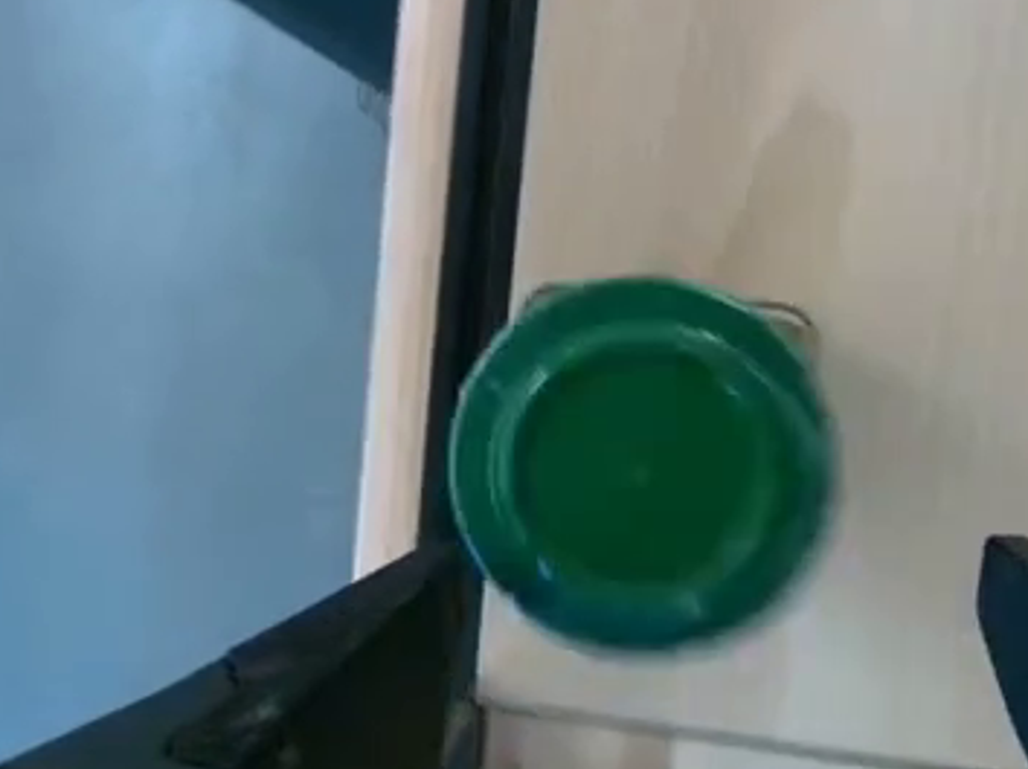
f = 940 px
The green lid appears at a camera distance of 10.3 cm.
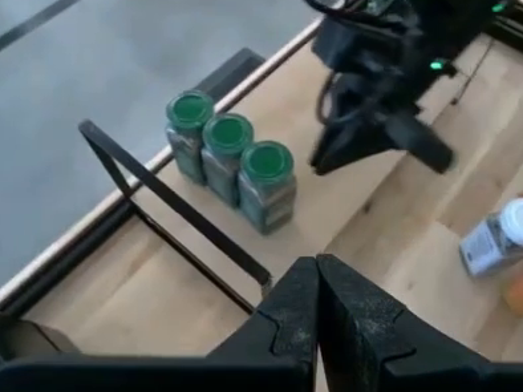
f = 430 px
The green-lidded jar at (266, 176) appears at a camera distance of 35.3 cm.
